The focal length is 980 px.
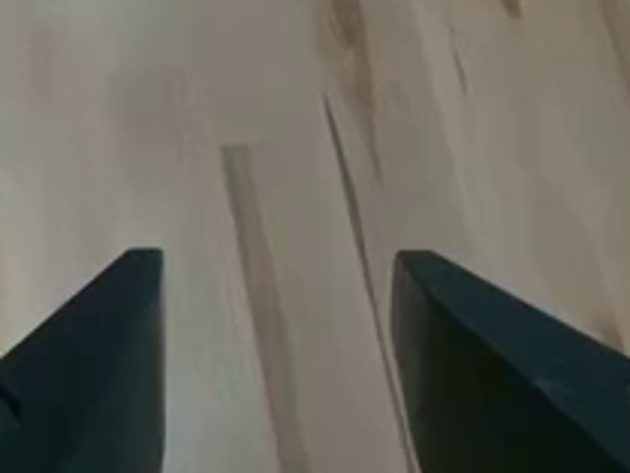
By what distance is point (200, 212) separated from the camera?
1.227ft

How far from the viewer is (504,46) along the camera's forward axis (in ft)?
1.314

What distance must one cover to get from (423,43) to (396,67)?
1.6 cm

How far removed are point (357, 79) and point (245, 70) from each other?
0.146 ft

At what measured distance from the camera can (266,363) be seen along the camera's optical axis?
1.196 feet

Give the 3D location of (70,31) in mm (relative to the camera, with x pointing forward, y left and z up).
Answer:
(385, 99, 83)

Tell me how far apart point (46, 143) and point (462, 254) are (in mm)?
165

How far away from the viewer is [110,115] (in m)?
0.379

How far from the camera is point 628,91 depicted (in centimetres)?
40.2

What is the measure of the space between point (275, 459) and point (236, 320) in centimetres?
5.0

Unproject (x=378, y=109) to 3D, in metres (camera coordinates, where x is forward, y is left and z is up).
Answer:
(0.390, -0.024, 0.050)

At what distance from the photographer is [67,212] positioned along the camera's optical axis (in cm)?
36.9

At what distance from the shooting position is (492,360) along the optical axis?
3.38 inches

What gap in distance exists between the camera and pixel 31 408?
0.226 ft

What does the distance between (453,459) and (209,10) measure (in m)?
0.322

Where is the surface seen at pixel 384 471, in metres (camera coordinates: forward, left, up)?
(0.361, -0.023, -0.082)

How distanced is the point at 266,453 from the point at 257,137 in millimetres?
118

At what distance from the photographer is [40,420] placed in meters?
0.068
